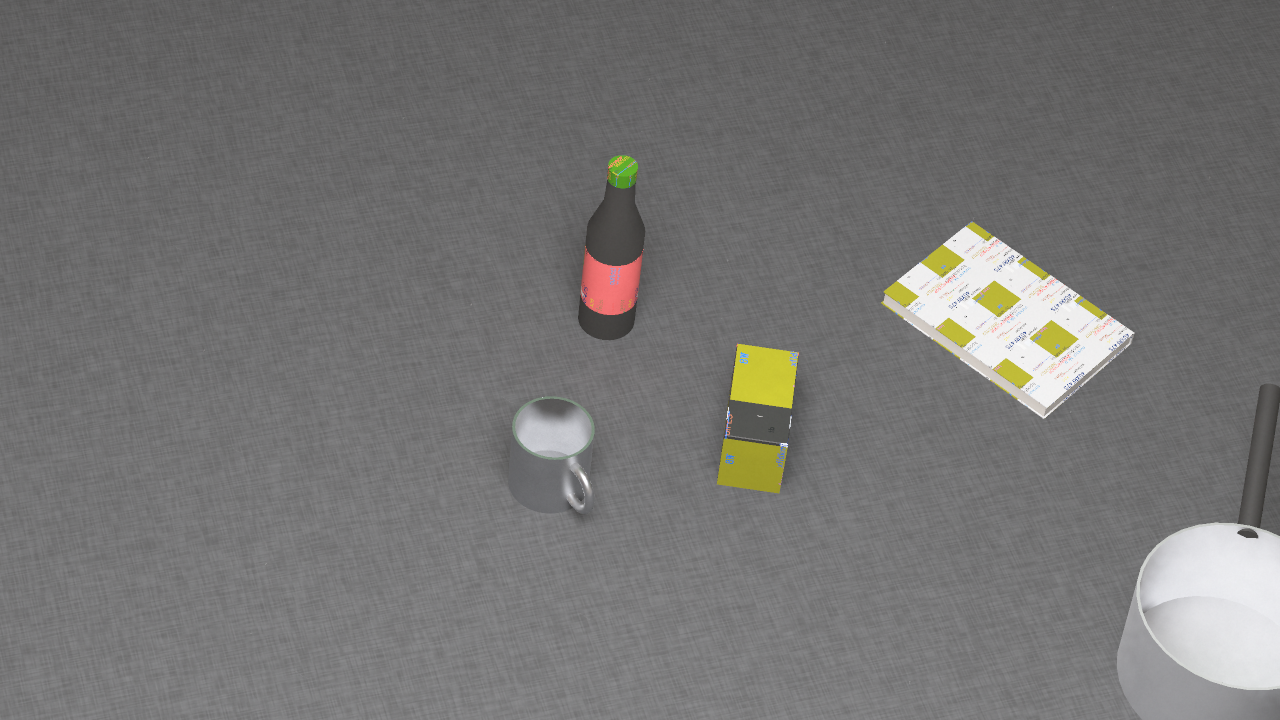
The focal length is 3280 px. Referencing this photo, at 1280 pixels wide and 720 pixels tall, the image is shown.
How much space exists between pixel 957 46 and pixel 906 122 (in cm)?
14.6

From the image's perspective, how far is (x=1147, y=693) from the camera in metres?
3.157

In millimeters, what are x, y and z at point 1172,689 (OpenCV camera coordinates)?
(506, 313, 3120)

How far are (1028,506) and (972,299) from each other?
269 mm

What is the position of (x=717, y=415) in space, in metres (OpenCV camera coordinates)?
(0.080, 0.057, 3.397)

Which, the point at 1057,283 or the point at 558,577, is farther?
the point at 1057,283

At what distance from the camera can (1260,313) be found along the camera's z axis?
139.97 inches

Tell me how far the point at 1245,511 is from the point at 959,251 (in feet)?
1.623

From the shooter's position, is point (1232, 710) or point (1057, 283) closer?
point (1232, 710)

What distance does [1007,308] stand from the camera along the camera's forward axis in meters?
3.504

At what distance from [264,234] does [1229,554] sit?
1071 mm

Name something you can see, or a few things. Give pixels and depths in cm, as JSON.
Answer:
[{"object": "mug", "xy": [552, 456], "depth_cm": 333.8}, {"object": "box", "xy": [758, 418], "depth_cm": 329.5}]

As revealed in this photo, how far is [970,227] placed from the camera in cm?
357.9

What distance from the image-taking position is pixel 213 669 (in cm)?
313.6

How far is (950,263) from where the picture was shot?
3.541 metres

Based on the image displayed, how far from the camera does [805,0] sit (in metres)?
3.826

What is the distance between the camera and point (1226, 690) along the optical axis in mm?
3082

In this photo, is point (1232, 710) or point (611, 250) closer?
point (1232, 710)
